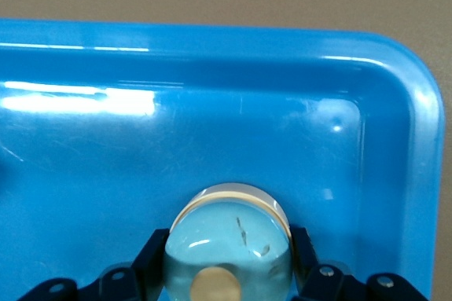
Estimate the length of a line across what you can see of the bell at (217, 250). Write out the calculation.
Physical span ≈ 5.5 cm
Endpoints: (165, 250), (292, 250)
Apparent span = 292 − 165 = 127 px
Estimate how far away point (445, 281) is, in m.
0.16
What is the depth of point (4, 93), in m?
0.17
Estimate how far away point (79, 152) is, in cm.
16.5
